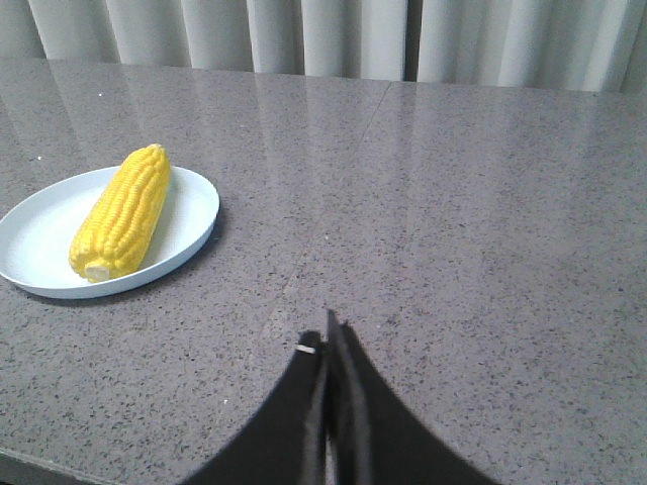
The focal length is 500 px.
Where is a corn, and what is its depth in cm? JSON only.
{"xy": [121, 210], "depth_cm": 39.1}
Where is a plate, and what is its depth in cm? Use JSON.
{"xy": [187, 216], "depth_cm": 45.1}
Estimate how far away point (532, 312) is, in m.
0.346
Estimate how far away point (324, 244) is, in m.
0.419
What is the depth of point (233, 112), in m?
0.665
